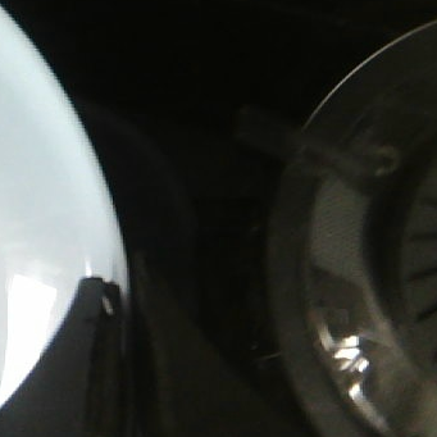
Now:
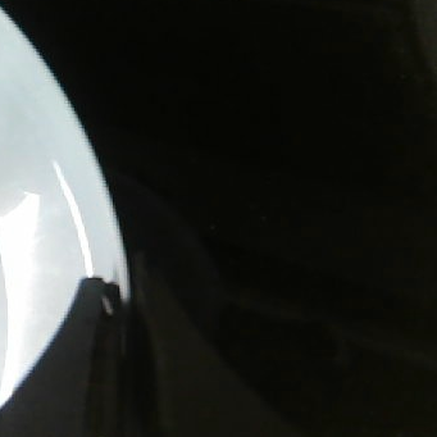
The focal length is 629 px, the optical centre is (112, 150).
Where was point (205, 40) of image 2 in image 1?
hidden
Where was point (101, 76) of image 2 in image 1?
out of view
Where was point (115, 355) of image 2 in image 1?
on the gripper
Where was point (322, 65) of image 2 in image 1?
[183, 307]
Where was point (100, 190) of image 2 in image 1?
moved
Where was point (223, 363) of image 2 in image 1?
on the gripper
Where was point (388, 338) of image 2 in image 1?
out of view
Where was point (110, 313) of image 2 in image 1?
on the gripper
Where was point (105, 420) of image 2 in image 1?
on the gripper
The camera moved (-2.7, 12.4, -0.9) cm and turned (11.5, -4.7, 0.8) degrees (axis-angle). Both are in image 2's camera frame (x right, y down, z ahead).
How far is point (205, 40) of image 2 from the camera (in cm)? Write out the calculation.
In image 1: hidden, so can't triangulate
Depth by eye ≈ 22.2 cm
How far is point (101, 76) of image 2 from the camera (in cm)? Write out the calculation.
In image 1: out of view, so can't triangulate
Depth by eye ≈ 22.7 cm
